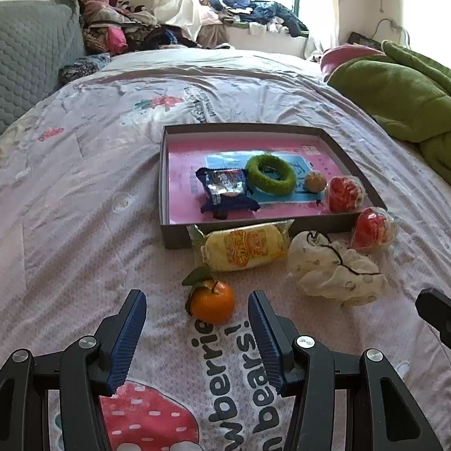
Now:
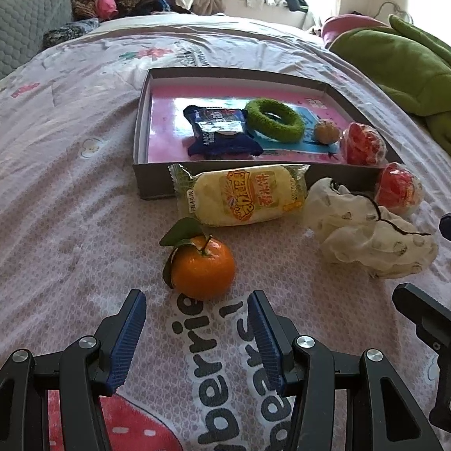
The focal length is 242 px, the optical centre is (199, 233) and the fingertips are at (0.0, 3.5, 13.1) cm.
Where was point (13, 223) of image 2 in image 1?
[63, 265]
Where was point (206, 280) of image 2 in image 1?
[214, 309]
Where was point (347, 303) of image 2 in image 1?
[319, 325]
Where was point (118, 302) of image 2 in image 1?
[152, 325]
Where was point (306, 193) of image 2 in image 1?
[289, 244]
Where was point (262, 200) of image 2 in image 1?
[255, 251]
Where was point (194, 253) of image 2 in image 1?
[206, 292]
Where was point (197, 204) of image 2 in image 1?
[208, 256]
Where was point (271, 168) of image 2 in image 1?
[262, 227]
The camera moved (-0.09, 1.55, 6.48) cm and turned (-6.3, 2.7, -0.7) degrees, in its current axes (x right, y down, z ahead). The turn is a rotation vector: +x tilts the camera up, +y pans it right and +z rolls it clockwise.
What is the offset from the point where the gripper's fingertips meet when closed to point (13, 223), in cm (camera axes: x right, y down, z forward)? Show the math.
In image 1: (63, 265)
Lens distortion: too large to triangulate
Depth ≈ 15.8 cm
Right of the camera ≈ -15.6 cm
Down from the camera ≈ -0.8 cm
From the fingertips = (right, down, depth) − fingertips = (-15.6, -0.8, 15.8) − (0.0, 3.5, 13.1) = (-15.6, -4.3, 2.7) cm
Between the fingers? no
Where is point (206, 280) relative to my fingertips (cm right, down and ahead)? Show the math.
In image 1: (214, 309)
Lens distortion: small
With the camera's turn undone = (214, 309) rotated by (6.3, -2.7, 0.7) degrees = (202, 281)
Disparity in x = 202 − 206 = -4 px, too small to triangulate
Depth ≈ 13.2 cm
Right of the camera = (x − centre x) × depth / focal length = (206 − 199) × 13.2 / 242 = 0.4 cm
Down from the camera = (y − centre y) × depth / focal length = (280 − 233) × 13.2 / 242 = 2.6 cm
From the fingertips = (right, down, depth) − fingertips = (0.4, 2.6, 13.2) − (0.0, 3.5, 13.1) = (0.4, -0.9, 0.1) cm
Between the fingers? yes
